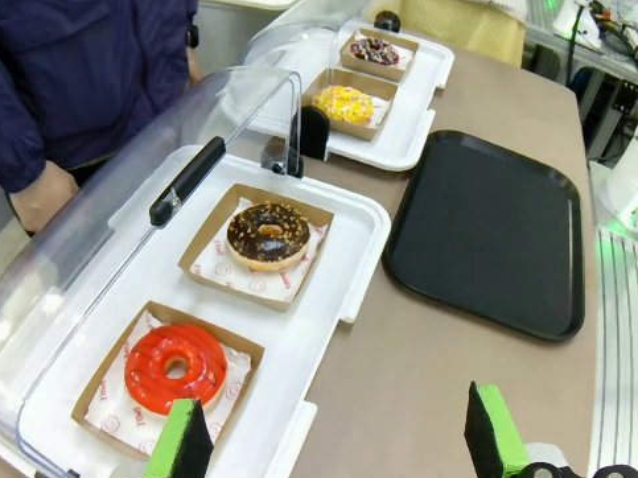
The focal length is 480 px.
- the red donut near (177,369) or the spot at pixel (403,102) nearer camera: The red donut near (177,369).
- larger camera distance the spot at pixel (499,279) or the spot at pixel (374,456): The spot at pixel (499,279).
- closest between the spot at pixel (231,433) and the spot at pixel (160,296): The spot at pixel (231,433).
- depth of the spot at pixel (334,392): 44.9 centimetres.
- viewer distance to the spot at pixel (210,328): 44.8 centimetres.
